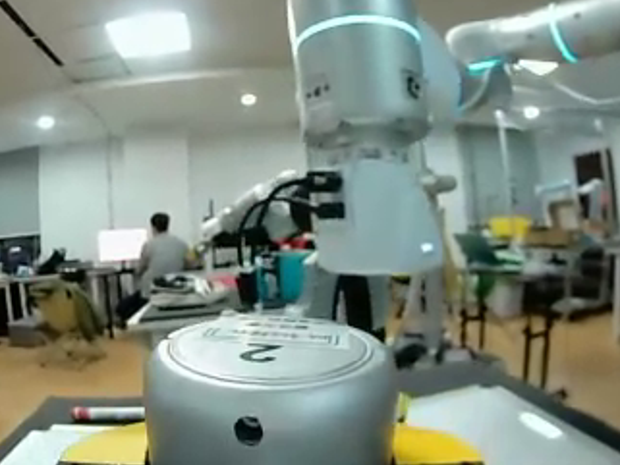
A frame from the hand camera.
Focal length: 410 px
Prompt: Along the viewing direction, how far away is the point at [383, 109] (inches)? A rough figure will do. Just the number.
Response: 10

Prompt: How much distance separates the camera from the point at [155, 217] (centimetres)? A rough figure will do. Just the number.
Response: 374

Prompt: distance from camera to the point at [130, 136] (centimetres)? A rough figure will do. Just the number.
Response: 447

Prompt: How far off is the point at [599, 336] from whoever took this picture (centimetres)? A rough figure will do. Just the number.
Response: 270

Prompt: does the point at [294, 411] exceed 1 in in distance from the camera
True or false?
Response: True

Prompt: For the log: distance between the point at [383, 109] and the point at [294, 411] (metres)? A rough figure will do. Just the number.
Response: 0.23

